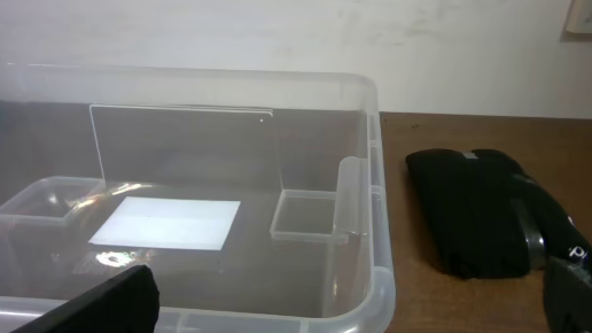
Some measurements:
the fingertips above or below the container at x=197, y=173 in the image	below
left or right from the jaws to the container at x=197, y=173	left
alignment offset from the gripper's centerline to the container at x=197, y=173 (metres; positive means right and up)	(-0.152, -0.124)
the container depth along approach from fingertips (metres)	0.289
